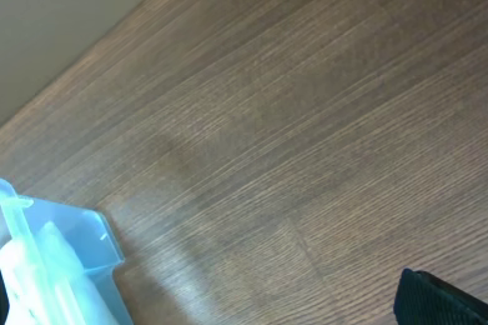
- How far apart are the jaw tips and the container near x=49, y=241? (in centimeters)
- 25.4 centimeters
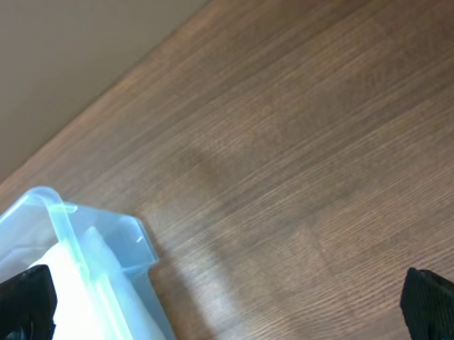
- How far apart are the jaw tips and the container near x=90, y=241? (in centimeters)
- 25.1 centimeters
